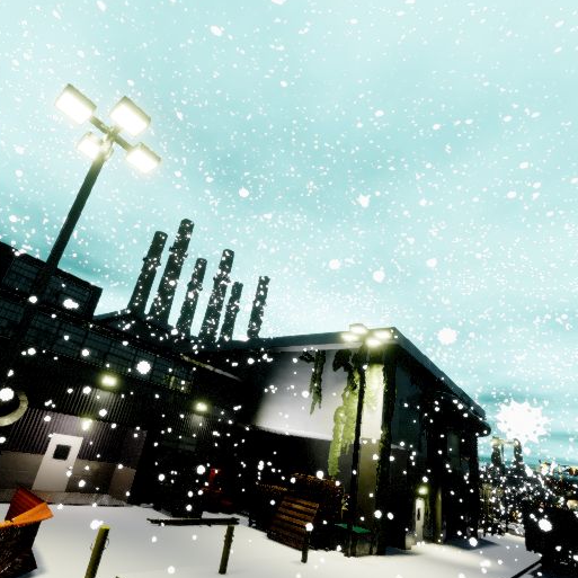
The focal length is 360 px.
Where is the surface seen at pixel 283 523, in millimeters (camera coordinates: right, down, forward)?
(-261, 10580, 15360)

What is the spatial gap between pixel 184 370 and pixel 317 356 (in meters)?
8.12

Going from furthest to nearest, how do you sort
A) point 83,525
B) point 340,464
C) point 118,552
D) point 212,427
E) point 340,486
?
point 340,464, point 212,427, point 340,486, point 83,525, point 118,552

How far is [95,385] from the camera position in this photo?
16.2 m

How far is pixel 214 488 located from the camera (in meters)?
19.3

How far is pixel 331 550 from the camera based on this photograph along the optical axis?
14.9 meters

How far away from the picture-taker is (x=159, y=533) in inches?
496

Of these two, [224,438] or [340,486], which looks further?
[224,438]

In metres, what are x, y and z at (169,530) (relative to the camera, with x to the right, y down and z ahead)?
(-4.73, 9.63, 13.36)

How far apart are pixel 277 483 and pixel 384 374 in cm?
1235

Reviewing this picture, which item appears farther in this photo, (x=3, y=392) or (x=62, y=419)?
(x=62, y=419)

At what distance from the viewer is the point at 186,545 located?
11.8 meters

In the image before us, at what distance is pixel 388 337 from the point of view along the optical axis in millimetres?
18063

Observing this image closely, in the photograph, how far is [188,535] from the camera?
13107 millimetres

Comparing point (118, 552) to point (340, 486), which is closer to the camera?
point (118, 552)

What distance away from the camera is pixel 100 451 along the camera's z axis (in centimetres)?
1766

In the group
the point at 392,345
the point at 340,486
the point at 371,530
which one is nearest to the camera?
the point at 371,530

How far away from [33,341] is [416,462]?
2190cm

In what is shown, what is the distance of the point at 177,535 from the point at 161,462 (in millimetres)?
5902

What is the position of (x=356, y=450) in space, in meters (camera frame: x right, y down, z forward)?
(3.03, 7.39, 15.92)

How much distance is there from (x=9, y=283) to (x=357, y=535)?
19.7 m

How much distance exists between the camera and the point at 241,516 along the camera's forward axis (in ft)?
63.2

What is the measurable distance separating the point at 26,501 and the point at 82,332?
27.5 feet
